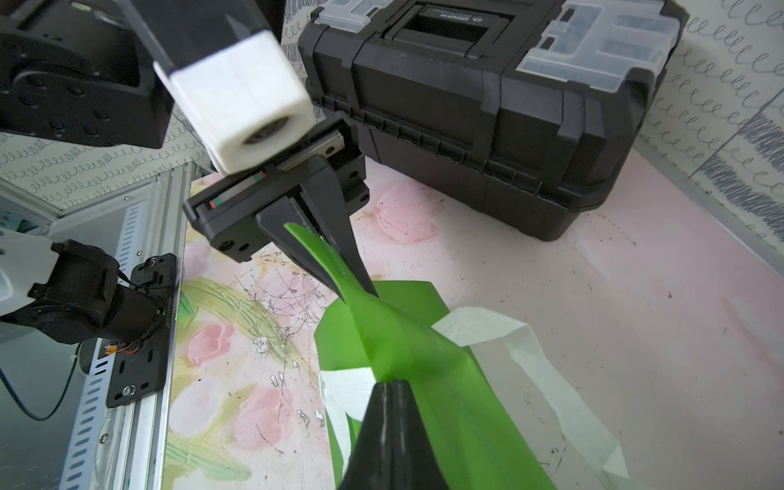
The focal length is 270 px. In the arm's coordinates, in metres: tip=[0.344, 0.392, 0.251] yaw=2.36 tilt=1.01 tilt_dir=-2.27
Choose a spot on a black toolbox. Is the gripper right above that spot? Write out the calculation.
Black toolbox: pixel (496, 97)
Going straight down, the gripper lands at: (418, 410)
Offset right in the image ~ 0.090 m
Offset up in the image ~ 0.225 m
Image right, in the arm's axes = (cos(yaw), sin(yaw)) = (cos(2.36), sin(2.36)) = (-0.710, 0.704)
Image up, in the arm's axes = (-sin(yaw), cos(yaw)) = (-0.704, -0.710)
Move = offset right * image right + offset up * image up = 0.090 * (-0.710, 0.704) + 0.225 * (-0.704, -0.710) = (-0.222, -0.096) m
Goal = tip + move = (0.344, 0.392) + (-0.222, -0.096) = (0.122, 0.296) m
Length of the move = sqrt((-0.222)**2 + (-0.096)**2) = 0.242 m
Lined up (within 0.02 m)? 0.242 >= 0.02, so no
